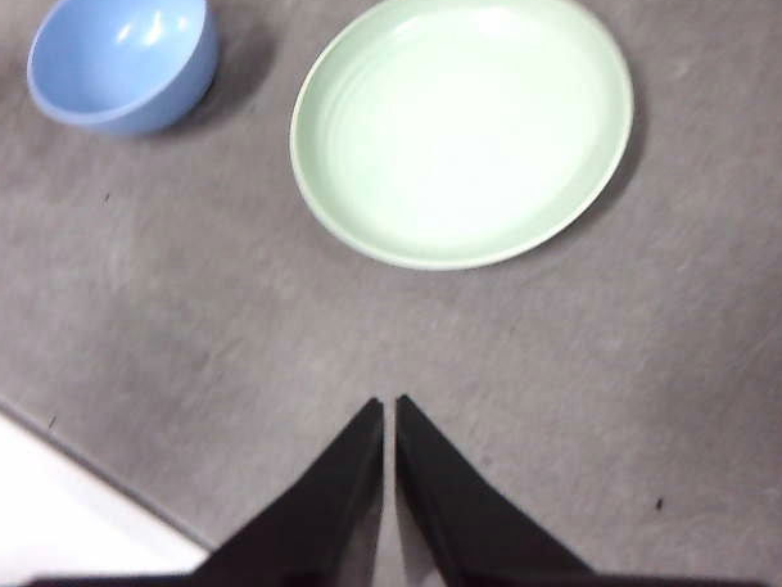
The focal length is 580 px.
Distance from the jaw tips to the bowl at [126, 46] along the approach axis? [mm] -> Around 380 millimeters
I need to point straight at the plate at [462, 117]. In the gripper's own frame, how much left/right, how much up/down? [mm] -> Right by 48 millimeters, then up by 34 millimeters
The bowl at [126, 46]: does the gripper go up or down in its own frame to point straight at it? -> Up
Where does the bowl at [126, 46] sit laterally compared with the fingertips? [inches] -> Left by 7.9 inches
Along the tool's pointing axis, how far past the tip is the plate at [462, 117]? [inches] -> Around 10.8 inches
